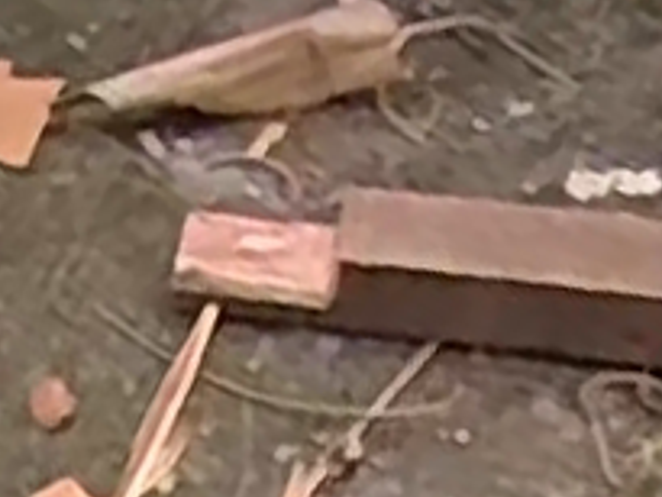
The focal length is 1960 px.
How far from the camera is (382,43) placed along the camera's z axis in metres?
1.053

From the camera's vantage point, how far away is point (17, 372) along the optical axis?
917 mm

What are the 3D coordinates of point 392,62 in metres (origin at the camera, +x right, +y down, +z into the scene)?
(0.033, -0.100, 1.057)

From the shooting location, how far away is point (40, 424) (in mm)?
907

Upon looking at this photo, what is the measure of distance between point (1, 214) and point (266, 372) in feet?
0.538

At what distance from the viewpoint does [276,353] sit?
0.947 m

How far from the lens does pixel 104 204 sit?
0.997 metres

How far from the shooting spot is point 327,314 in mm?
947

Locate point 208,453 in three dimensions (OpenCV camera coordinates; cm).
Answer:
(-5.6, 9.4, 90.2)

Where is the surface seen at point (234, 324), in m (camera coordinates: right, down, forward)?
(-0.047, 0.037, 0.950)

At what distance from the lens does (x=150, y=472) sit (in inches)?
35.15

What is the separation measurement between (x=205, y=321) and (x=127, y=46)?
0.205 m

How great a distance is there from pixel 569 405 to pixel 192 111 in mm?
257

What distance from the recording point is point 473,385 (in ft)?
3.070

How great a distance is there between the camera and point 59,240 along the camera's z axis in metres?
0.982
